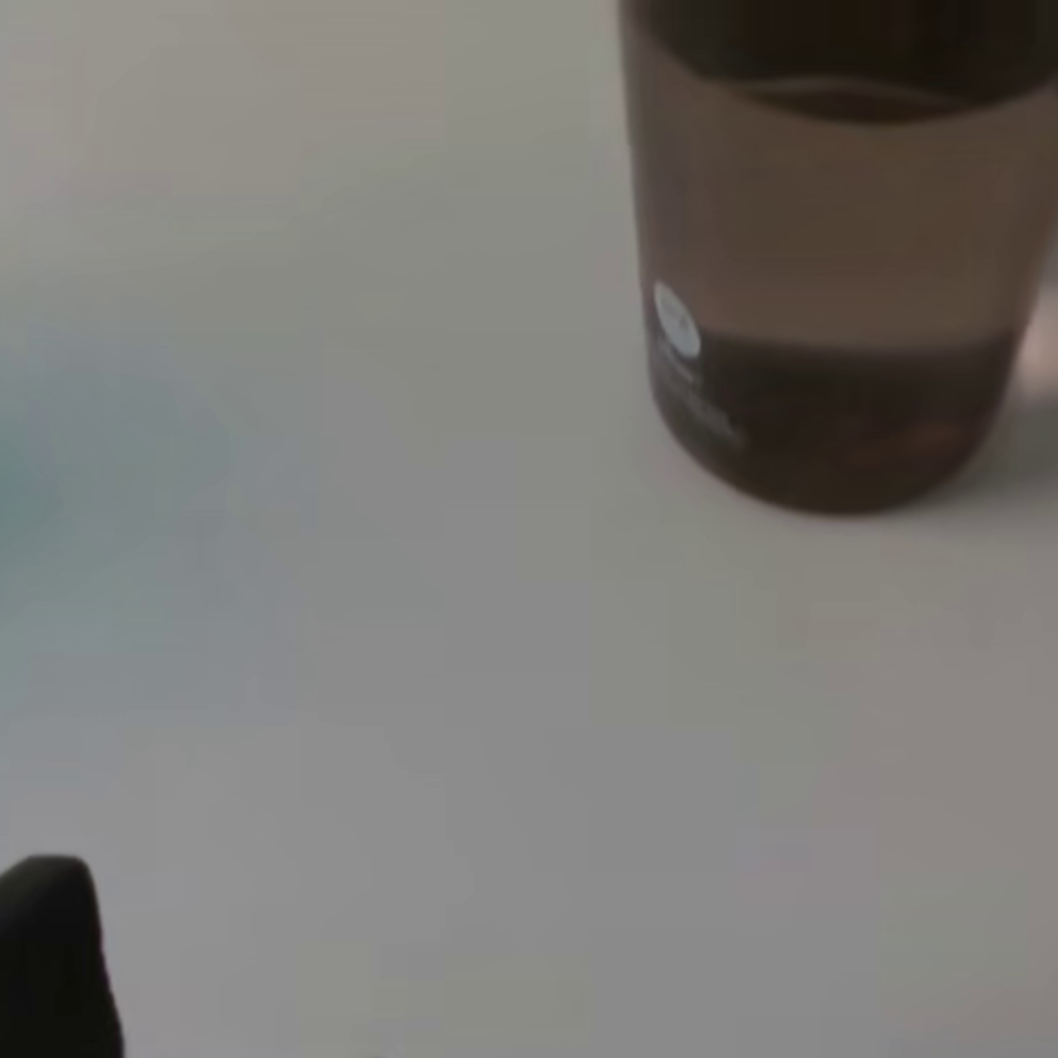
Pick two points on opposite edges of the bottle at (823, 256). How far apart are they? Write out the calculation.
Actual size ≈ 6.4 cm
Edge pixels: (641, 256), (1045, 256)
Apparent size = 1045 - 641 = 404 px
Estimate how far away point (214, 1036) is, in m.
0.214
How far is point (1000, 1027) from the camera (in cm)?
20.7
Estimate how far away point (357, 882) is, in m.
0.225
